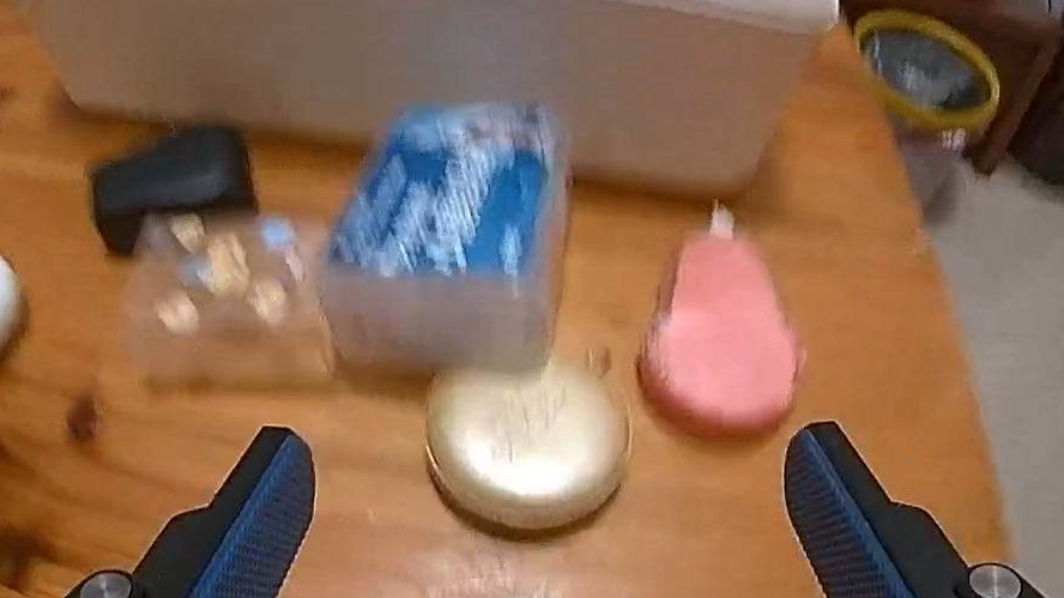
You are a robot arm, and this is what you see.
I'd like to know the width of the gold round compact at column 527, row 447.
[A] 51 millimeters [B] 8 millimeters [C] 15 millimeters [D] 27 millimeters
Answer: [A]
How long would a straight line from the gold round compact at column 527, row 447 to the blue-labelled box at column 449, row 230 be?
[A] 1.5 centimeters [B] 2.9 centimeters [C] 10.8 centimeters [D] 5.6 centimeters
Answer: [D]
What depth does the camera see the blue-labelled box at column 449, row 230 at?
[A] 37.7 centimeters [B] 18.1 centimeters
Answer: [B]
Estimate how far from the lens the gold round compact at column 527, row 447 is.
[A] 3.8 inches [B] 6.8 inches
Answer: [B]
